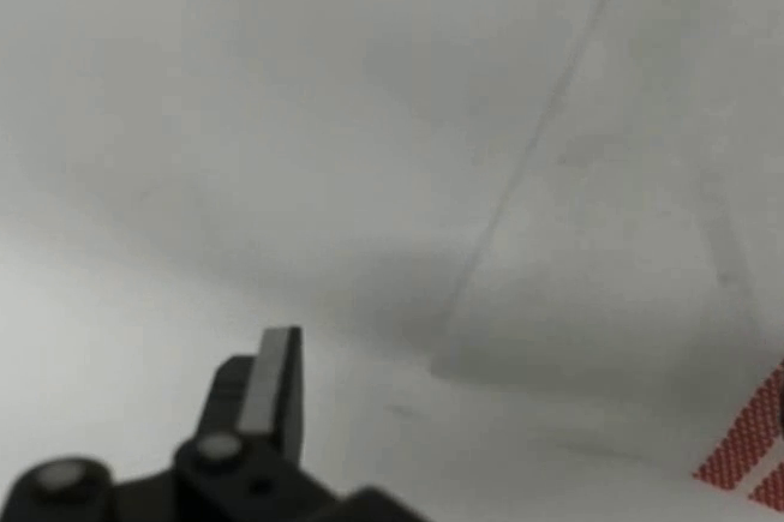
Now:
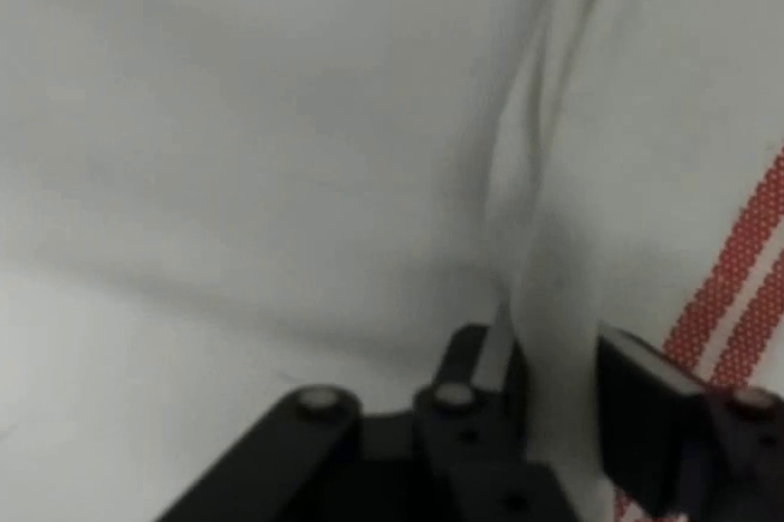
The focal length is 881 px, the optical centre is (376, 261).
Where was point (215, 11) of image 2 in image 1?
[299, 74]
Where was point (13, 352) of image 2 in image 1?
[147, 406]
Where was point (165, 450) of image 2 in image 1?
hidden
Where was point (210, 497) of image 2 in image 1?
on the gripper
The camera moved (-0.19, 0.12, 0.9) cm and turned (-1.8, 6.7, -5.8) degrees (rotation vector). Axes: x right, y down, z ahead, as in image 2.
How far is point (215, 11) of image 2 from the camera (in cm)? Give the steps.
In image 1: (299, 74)
Lens distortion: small
Corrected for the turn = (299, 74) rotated by (1.8, -6.7, 5.8) degrees = (214, 29)
Shift in y = 29 - 11 = 18 px
Pixels from centre = 29 - 261 = -232 px
Depth = (focal length · move down - pixels from centre · move ahead) / shift = (881 · 0.12 - (-232) · 0.9) / 18 = (105.72 - (-208.8)) / 18 = 314.52 / 18 = 17.5 cm
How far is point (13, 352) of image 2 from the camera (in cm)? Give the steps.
In image 1: (147, 406)
Lens distortion: small
Corrected for the turn = (147, 406) rotated by (1.8, -6.7, 5.8) degrees = (22, 353)
Shift in x = 22 - 13 = 9 px, too small to triangulate
Estimated depth ≈ 20.1 cm
